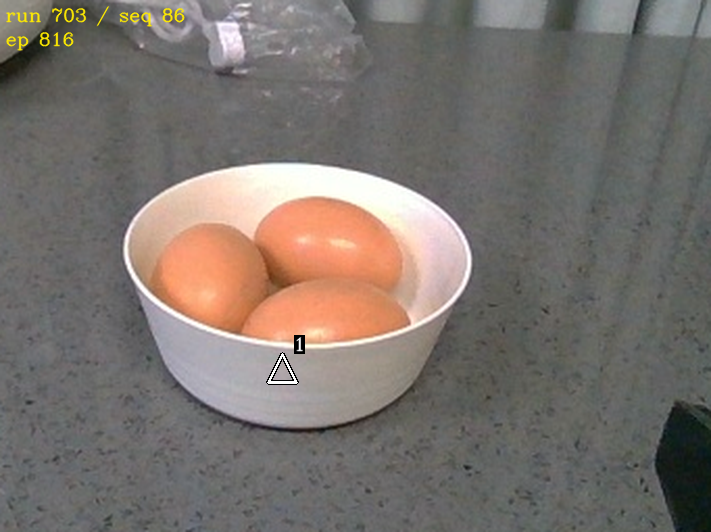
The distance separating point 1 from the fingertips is 14.2 centimeters.
